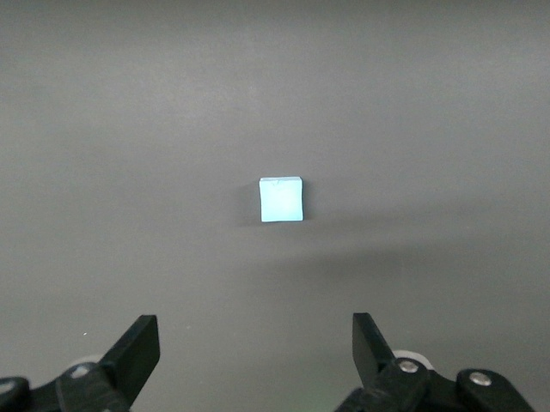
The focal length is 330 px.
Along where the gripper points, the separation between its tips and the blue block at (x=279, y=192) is 32.5 cm.
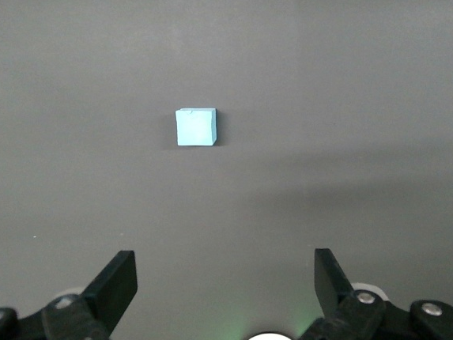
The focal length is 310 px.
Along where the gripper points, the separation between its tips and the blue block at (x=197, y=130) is 36.8 cm.
